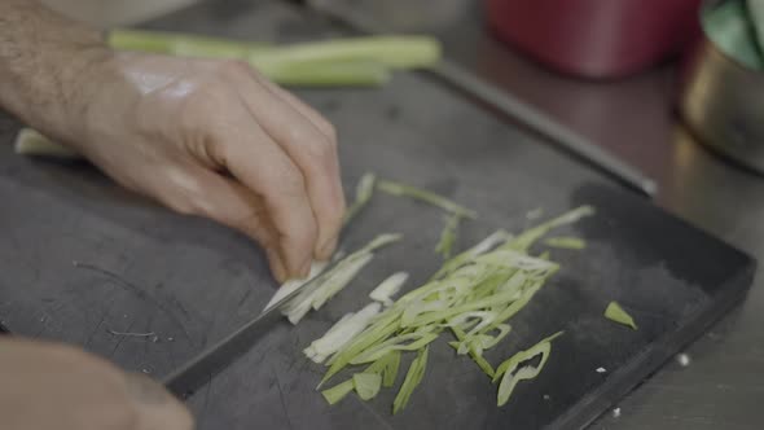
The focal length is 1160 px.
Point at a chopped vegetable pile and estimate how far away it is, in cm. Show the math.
Pixel: (438, 314)
Edges: (321, 381), (591, 213)
Size in pixels = √((591 - 321)² + (381 - 213)²) = 318 px
True size ≈ 14.7 cm
Distance from the camera = focal length · true size / size in pixels = 1160 · 14.7 / 318 = 53.6 cm
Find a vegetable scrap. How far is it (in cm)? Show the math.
Pixel: (448, 236)
Edges: (442, 255), (456, 214)
Size in pixels = √((456 - 442)² + (255 - 214)²) = 43 px
True size ≈ 2.2 cm
Distance from the camera = focal length · true size / size in pixels = 1160 · 2.2 / 43 = 59.3 cm
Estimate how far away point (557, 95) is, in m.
0.70
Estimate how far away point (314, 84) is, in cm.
68.8
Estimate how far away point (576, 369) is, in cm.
51.9
